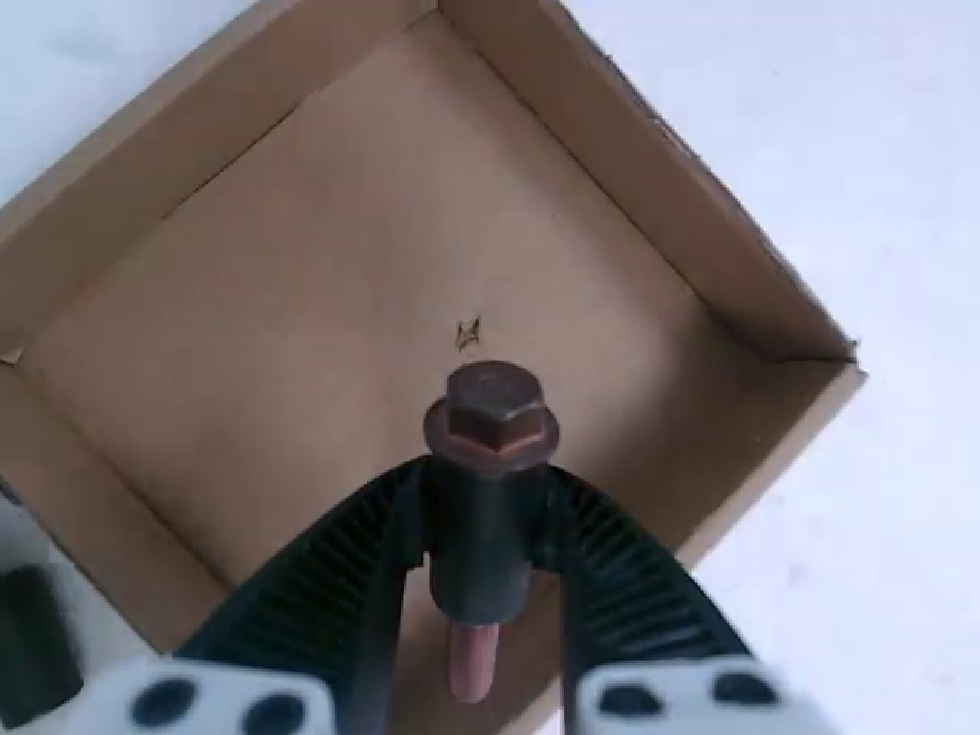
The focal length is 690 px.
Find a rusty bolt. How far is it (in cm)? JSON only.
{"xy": [490, 415], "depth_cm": 9.9}
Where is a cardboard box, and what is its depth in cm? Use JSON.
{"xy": [308, 293], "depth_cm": 19.7}
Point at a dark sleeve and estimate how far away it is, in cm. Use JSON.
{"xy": [478, 559], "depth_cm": 11.4}
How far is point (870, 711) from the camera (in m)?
0.218
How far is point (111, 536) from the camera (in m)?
0.158
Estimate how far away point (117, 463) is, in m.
0.186
